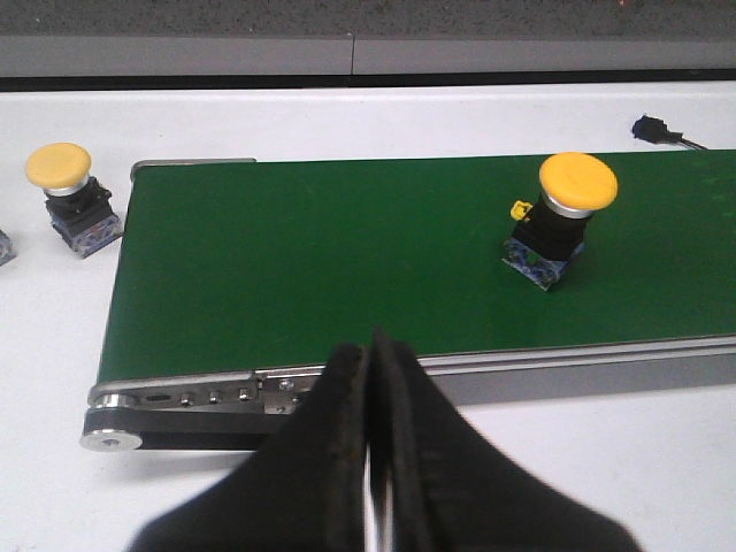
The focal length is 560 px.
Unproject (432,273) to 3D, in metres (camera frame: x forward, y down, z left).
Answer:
(0.332, 0.013, -0.038)

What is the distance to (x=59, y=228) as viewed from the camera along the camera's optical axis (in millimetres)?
384

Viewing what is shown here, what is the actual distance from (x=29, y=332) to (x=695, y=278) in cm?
41.4

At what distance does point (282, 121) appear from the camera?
0.503 meters

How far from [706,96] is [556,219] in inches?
15.14

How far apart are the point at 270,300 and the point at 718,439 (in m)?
0.288

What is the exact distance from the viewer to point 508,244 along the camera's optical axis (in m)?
0.333

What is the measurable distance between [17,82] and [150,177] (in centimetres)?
24.3

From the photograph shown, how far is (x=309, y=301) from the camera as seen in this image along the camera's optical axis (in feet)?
1.030

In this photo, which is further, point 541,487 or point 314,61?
point 314,61

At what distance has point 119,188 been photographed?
17.43 inches

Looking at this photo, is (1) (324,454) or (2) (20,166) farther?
(2) (20,166)

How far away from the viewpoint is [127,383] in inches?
10.85

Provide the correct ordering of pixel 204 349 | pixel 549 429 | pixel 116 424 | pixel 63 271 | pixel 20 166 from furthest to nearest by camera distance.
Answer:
pixel 20 166
pixel 63 271
pixel 549 429
pixel 204 349
pixel 116 424

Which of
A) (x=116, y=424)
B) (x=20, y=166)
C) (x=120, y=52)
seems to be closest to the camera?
(x=116, y=424)

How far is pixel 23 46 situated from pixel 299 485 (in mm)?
530

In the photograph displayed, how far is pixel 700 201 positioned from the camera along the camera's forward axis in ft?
1.247

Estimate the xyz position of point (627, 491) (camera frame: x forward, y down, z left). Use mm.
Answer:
(330, 140, -150)

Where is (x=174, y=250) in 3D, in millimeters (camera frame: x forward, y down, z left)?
(328, 0, 113)

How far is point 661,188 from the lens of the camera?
1.269 feet

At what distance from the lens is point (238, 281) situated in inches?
12.55

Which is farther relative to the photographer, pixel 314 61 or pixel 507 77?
pixel 507 77

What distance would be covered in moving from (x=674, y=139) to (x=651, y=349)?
11.12 inches
